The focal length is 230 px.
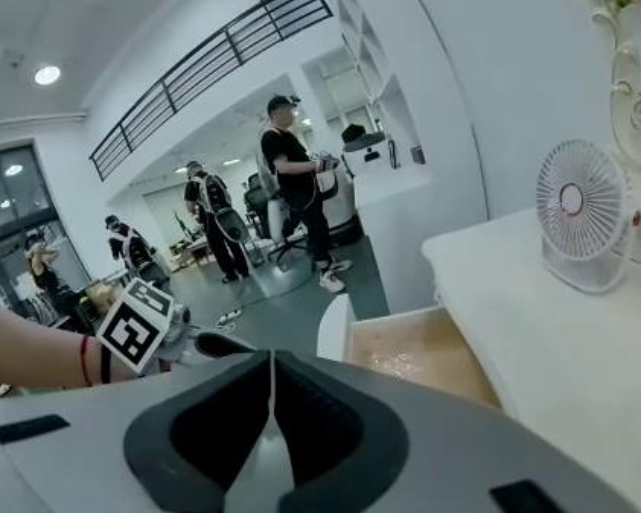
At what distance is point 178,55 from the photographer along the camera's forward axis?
8.190 ft

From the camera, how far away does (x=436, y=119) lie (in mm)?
847

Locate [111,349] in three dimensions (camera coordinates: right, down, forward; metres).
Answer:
(-0.208, 0.103, 0.169)

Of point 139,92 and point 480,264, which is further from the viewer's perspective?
point 139,92

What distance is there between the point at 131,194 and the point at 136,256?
11.177ft

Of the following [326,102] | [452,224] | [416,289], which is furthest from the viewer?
[326,102]

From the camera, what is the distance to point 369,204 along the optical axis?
1059 millimetres

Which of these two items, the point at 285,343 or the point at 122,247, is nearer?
the point at 285,343

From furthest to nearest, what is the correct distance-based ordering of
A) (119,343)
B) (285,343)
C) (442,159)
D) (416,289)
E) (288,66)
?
(288,66)
(285,343)
(416,289)
(442,159)
(119,343)

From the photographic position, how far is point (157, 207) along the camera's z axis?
4.393 m

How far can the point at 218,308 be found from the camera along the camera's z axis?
7.302 feet

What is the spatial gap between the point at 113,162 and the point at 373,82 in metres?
5.182

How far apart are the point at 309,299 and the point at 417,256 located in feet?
3.429

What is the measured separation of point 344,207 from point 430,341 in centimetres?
232.4

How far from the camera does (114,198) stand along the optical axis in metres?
3.706

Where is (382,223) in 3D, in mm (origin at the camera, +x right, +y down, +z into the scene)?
(298, -155, 1091)

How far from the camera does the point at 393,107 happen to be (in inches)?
53.66

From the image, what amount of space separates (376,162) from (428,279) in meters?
1.585

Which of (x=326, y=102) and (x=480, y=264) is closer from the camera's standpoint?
(x=480, y=264)

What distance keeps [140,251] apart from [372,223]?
8.371ft

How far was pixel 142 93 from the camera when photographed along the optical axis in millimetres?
2761

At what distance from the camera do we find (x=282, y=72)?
2.569 meters

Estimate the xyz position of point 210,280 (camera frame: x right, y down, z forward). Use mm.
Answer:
(-1574, 379, 3076)
